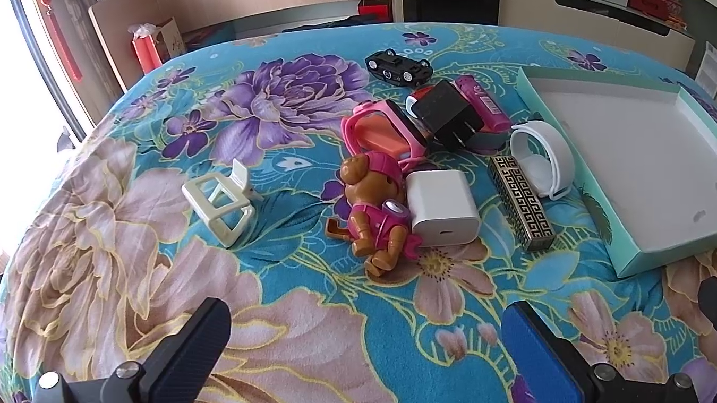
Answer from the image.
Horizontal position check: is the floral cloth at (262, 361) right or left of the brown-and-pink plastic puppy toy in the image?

left

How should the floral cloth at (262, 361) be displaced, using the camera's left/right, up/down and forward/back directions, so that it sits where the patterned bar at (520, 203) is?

159 millimetres to the right, 87 millimetres up and 40 millimetres forward

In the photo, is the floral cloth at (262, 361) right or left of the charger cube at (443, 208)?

left

